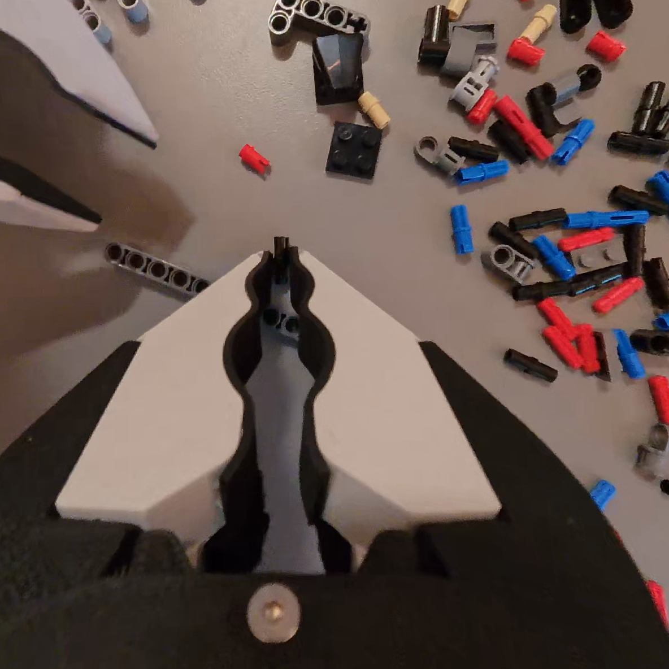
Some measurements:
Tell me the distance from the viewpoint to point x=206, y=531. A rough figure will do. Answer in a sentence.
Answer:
It's 7 cm away.
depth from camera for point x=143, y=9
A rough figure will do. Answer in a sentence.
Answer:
It's 14 cm away.
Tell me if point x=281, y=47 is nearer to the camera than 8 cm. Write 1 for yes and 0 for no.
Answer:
0
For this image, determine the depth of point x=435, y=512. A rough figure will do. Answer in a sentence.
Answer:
Point x=435, y=512 sits about 7 cm away.
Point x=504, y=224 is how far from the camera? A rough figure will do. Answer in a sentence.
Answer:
Point x=504, y=224 sits about 16 cm away.
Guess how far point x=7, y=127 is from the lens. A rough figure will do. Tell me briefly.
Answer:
About 14 cm.
